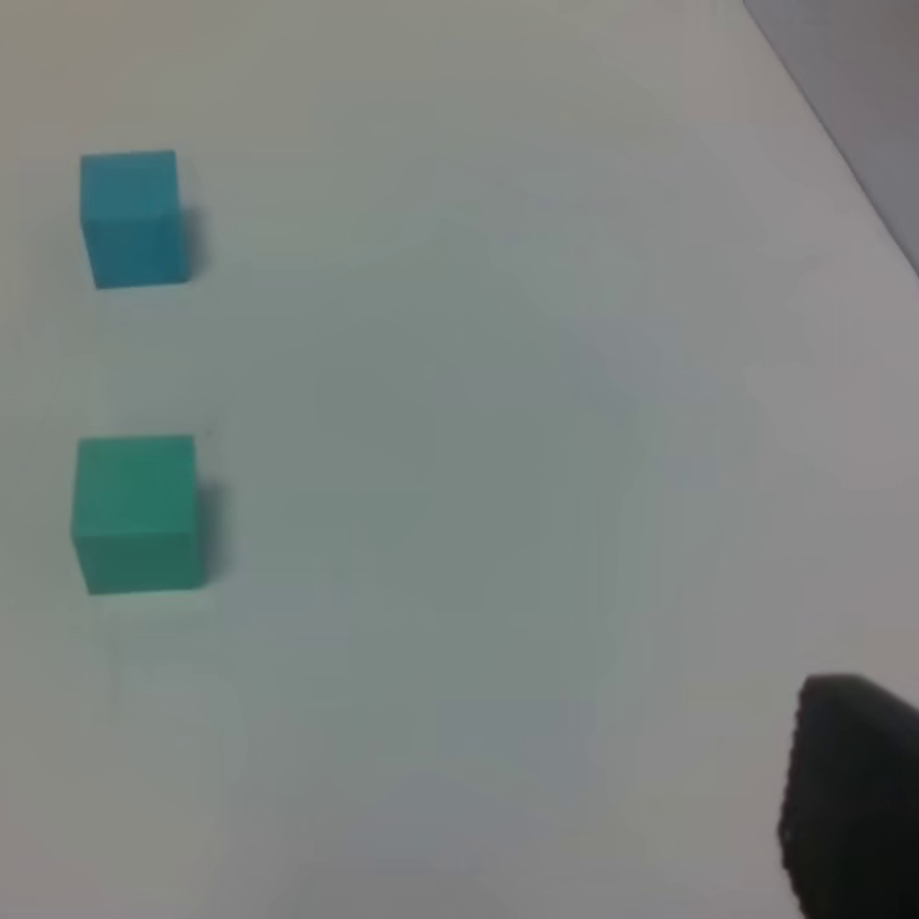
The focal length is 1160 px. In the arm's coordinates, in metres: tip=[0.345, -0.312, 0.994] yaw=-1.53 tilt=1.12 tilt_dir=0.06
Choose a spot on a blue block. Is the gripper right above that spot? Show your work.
Blue block: at (127, 215)
Going straight down, the gripper lands: below the picture
Error right in the picture ≈ -0.075 m
Error up in the picture ≈ 0.331 m
Picture right, in the arm's axes = (cos(yaw), sin(yaw)) = (cos(-1.53), sin(-1.53)) = (0.041, -0.999)
Picture up, in the arm's axes = (-sin(yaw), cos(yaw)) = (0.999, 0.041)
Move = error right · picture right + error up · picture up = -0.075 · (0.041, -0.999) + 0.331 · (0.999, 0.041) = (0.328, 0.088) m
Goal = tip + move = (0.345, -0.312) + (0.328, 0.088) = (0.673, -0.224) m
Length of the move = √(0.328² + 0.088²) = 0.340 m
Lined up (within 0.02 m)? 0.340 ≥ 0.02, so no
